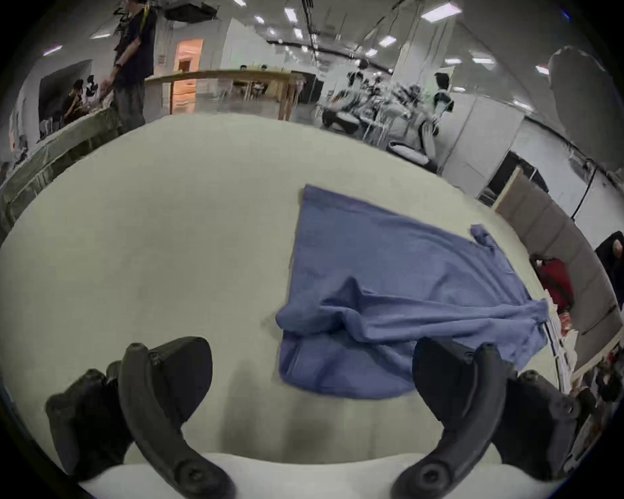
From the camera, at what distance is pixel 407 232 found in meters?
0.27

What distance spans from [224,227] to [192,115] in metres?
0.91

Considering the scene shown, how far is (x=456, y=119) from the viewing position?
2118 mm

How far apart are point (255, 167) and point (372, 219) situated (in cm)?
22.5

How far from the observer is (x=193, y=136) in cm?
42.1

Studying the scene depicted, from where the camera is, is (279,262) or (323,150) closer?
(279,262)

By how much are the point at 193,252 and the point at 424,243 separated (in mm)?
312

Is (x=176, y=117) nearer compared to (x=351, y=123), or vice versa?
(x=176, y=117)

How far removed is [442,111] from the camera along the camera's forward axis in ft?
4.77

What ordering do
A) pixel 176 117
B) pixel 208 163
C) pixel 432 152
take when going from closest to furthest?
pixel 208 163
pixel 176 117
pixel 432 152

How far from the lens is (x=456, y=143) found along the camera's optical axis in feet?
7.30

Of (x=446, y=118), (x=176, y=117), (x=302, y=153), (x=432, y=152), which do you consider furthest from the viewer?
(x=446, y=118)

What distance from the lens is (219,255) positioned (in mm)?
178

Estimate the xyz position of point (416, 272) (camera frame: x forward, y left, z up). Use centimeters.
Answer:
(21.6, -13.2, -3.0)

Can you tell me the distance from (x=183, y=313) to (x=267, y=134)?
1.763 ft

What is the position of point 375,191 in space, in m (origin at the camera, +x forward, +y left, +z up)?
(0.348, -0.125, 0.114)

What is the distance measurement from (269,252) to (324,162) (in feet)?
0.96

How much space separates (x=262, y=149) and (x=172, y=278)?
0.35 meters

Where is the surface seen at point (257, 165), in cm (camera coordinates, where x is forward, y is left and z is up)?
(32.7, 10.4, 15.9)

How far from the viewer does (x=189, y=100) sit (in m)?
3.87

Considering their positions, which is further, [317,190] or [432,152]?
[432,152]

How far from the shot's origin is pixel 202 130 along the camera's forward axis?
0.46 m

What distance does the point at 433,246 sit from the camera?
0.867 ft
